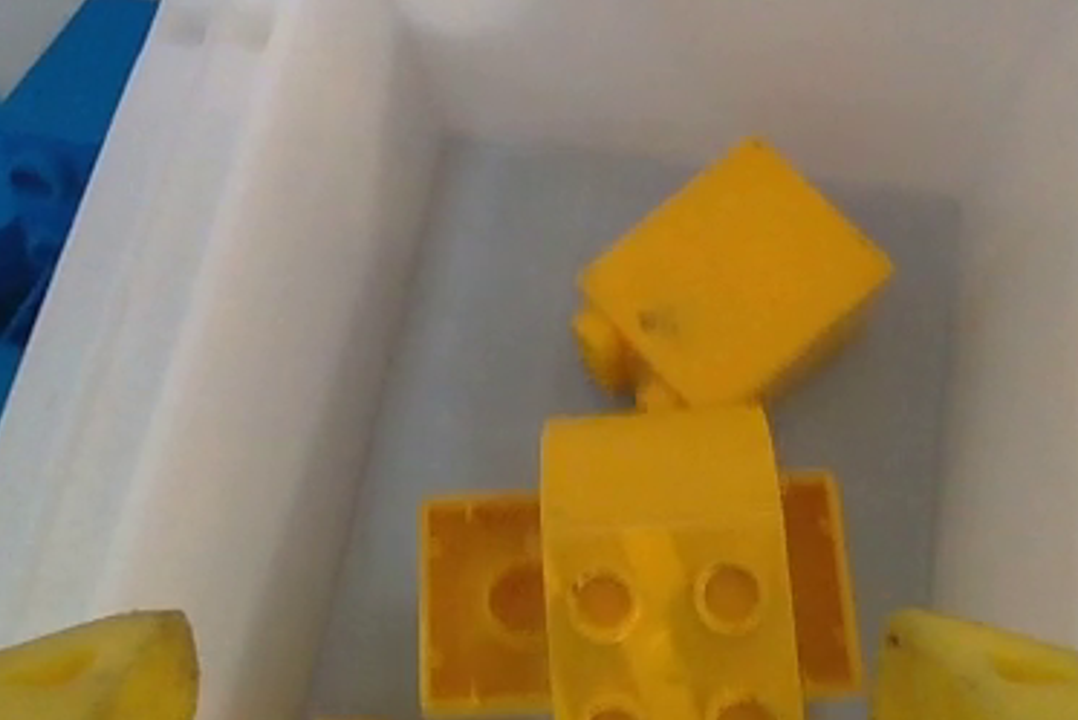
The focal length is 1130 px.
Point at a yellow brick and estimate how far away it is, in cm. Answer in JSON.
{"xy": [747, 279], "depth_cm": 17.4}
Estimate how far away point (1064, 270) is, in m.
0.135
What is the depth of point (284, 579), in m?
0.172
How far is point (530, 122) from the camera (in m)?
0.212
